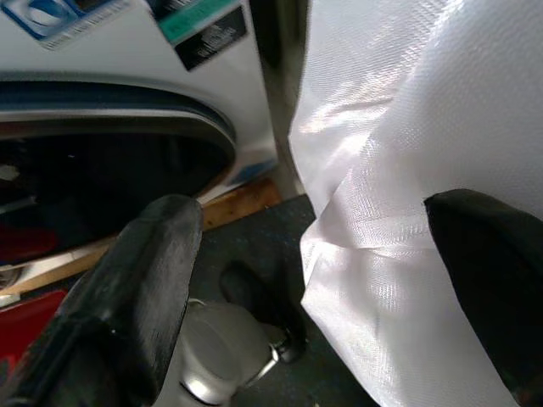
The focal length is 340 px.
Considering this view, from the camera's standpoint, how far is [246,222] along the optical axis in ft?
2.164

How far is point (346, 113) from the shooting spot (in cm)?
15.6

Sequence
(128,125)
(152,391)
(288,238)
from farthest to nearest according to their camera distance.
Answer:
1. (288,238)
2. (128,125)
3. (152,391)

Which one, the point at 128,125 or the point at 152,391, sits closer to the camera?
the point at 152,391

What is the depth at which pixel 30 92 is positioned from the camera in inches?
7.31

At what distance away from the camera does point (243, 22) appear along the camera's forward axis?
0.774 feet

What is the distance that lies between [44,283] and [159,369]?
34.03 inches

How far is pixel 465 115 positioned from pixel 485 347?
5.6cm

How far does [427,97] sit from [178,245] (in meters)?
0.078

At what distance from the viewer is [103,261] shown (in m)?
0.063

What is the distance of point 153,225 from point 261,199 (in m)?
0.651

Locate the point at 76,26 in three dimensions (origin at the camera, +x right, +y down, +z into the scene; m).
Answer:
(-0.098, -0.086, 0.171)

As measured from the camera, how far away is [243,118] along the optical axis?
371 mm

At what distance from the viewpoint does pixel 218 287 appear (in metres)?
0.649

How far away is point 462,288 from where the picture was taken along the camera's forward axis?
8.6 cm

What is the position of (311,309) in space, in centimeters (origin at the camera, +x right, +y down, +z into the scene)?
(2.5, 7.1, 21.8)

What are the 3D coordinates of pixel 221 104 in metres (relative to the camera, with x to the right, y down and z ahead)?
(-0.046, -0.086, 0.315)

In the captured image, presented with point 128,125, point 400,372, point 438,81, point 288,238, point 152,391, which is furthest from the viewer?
point 288,238

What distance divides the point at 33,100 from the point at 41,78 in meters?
0.013

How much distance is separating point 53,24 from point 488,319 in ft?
0.683

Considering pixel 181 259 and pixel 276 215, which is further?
pixel 276 215

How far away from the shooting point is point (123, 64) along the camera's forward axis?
8.21 inches

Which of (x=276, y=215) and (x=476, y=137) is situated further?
(x=276, y=215)
